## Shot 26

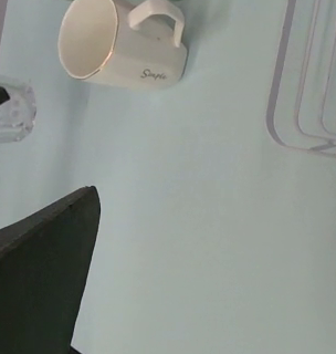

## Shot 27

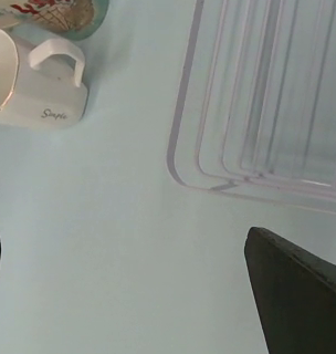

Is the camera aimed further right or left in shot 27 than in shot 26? Right
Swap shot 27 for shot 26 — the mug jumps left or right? Right
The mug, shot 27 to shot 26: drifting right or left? Right
